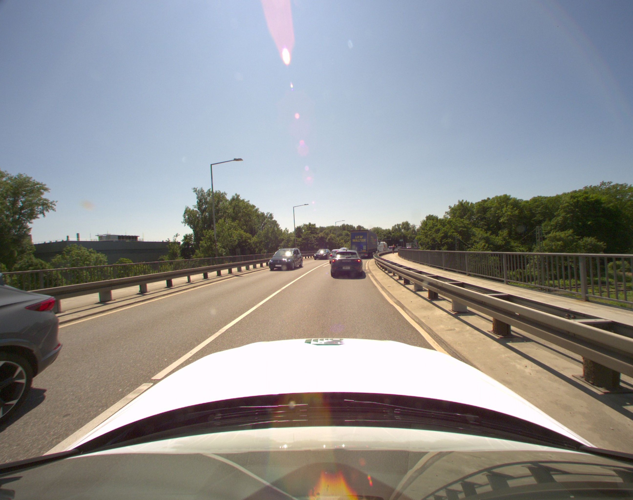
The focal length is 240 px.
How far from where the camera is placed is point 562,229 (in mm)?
63542

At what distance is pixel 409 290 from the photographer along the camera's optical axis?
7681mm

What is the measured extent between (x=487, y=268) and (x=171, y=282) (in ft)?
39.9

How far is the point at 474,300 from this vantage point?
3.84m

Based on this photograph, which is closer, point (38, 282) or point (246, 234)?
point (38, 282)

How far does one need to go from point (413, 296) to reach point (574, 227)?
8283 cm

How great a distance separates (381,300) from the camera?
6954 mm

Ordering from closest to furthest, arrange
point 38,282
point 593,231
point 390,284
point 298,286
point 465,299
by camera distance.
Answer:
point 38,282, point 465,299, point 390,284, point 298,286, point 593,231

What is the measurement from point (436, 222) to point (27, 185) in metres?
120

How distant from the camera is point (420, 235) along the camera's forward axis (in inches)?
2952

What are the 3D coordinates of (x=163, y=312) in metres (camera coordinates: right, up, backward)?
(-4.06, -1.63, -6.08)

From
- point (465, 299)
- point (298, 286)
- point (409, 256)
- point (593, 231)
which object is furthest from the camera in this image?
point (593, 231)

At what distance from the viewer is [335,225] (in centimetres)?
6327

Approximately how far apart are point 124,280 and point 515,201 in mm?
94596

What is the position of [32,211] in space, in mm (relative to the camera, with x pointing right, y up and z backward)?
(-84396, 10625, -69209)

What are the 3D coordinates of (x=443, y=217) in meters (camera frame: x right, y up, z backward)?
(38.09, 9.38, -73.44)

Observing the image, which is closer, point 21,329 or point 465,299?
point 21,329

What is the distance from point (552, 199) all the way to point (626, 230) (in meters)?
16.3

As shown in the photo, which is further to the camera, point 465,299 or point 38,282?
point 465,299

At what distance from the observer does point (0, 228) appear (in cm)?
6011

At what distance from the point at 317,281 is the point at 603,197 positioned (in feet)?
300

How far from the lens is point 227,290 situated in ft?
31.1

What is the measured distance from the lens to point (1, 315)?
219cm
